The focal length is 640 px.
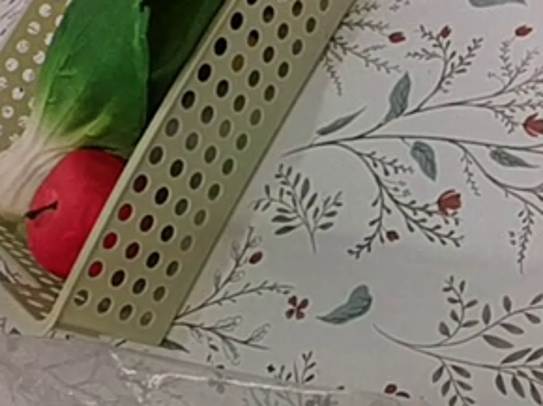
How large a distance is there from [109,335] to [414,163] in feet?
0.561

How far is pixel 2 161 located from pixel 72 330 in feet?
0.497

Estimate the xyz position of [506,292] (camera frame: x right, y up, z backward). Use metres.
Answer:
(0.097, -0.037, -0.250)

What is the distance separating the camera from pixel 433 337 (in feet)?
0.855

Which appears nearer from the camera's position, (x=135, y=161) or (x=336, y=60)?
(x=135, y=161)

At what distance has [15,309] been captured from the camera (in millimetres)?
291

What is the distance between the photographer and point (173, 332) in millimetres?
340

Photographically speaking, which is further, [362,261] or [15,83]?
[15,83]

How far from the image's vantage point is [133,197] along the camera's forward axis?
289mm

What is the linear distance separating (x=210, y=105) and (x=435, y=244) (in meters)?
0.125

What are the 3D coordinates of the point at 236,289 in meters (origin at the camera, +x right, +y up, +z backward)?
(-0.018, -0.044, -0.327)

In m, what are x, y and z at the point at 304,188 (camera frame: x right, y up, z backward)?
(0.017, 0.008, -0.328)

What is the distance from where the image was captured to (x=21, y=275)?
1.152ft

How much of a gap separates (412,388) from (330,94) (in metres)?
0.164

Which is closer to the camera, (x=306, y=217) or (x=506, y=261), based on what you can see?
(x=506, y=261)

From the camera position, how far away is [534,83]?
27.9 cm

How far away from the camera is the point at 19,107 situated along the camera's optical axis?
43.4cm

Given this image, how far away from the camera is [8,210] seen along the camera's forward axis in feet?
1.280

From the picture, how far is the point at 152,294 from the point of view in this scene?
0.319 metres

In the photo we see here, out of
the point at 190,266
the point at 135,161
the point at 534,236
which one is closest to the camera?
the point at 534,236

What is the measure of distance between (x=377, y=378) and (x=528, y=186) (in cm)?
10.8

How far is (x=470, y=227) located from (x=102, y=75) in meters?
0.176

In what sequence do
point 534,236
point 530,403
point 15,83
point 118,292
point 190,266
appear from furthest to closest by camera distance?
point 15,83, point 190,266, point 118,292, point 534,236, point 530,403
